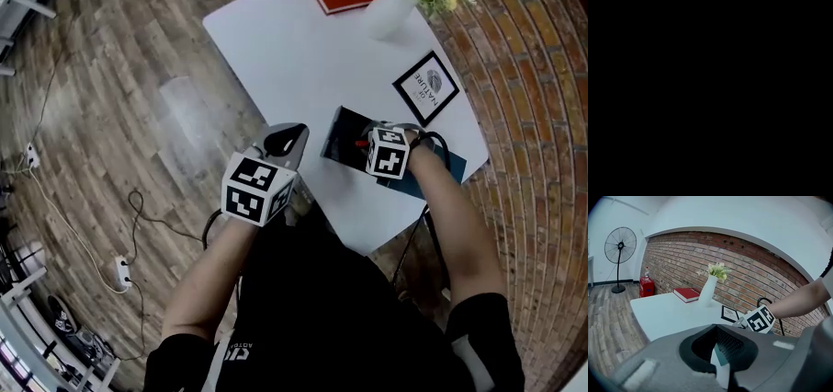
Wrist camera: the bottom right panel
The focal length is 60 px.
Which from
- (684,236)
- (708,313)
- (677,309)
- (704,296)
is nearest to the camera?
(677,309)

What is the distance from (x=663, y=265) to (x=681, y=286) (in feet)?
1.900

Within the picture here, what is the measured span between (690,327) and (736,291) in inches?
20.25

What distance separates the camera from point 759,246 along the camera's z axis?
451 mm

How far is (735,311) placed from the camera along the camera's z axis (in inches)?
22.62

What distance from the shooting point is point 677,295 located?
1.545 ft

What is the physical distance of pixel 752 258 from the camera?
50.4cm

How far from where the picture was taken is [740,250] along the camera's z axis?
0.529 meters

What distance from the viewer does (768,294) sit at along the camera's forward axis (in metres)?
0.498

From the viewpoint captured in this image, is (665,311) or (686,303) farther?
(686,303)

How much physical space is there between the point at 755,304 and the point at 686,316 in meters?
0.613

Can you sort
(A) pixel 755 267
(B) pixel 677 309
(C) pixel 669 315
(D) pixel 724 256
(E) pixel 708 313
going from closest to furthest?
(C) pixel 669 315 < (B) pixel 677 309 < (E) pixel 708 313 < (A) pixel 755 267 < (D) pixel 724 256

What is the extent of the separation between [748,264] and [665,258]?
120.6 centimetres

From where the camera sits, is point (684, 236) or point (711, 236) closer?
point (711, 236)

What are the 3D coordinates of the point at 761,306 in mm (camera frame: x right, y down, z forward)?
(154, 40, 165)

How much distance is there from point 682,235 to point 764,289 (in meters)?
1.283

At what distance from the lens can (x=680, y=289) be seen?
515mm

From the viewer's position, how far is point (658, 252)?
37.76 inches

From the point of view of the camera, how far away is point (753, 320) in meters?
0.162

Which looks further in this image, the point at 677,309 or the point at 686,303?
the point at 686,303

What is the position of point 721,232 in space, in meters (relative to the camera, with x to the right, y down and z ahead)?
(0.105, -0.611, 0.490)

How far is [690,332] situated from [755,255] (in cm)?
73.9

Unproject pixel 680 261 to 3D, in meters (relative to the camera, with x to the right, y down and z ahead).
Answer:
(-0.412, -0.430, 0.786)
